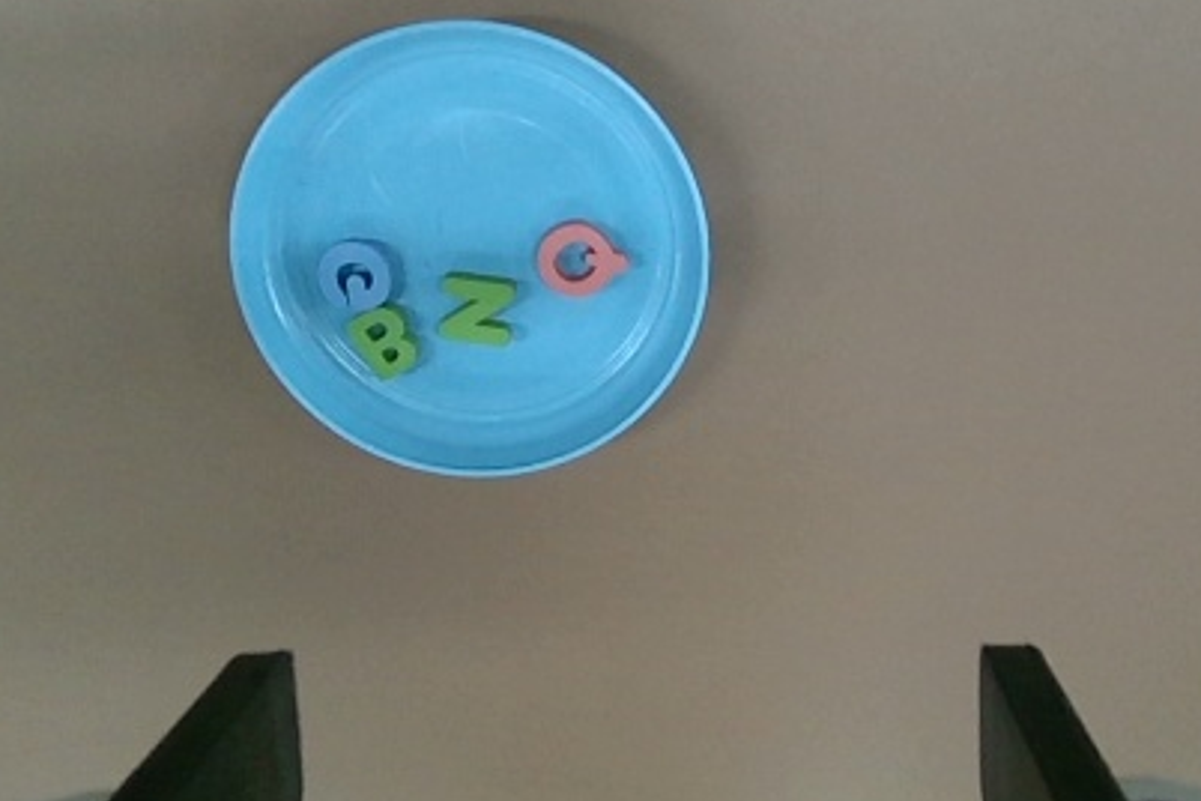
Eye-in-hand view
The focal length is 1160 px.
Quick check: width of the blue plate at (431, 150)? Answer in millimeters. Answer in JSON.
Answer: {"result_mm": 197}
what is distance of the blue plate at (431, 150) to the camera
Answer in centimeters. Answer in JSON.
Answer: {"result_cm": 49}
